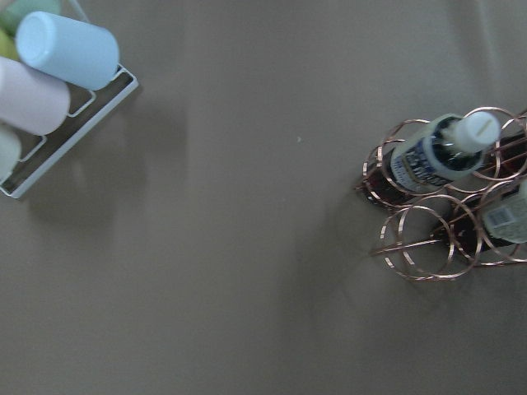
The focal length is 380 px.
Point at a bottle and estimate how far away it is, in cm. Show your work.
Position in the image: (445, 151)
Opposite edges: (418, 131), (444, 184)
Apparent size = sqrt((444 - 418)^2 + (184 - 131)^2) = 59 px
Actual size: about 5.6 cm
Distance from the camera = focal length * actual size / apparent size = 380 * 5.6 / 59 = 36.1 cm
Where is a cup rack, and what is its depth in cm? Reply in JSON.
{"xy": [408, 253], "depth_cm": 48.2}
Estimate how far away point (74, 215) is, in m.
0.477
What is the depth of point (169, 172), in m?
0.492
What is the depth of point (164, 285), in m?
0.463
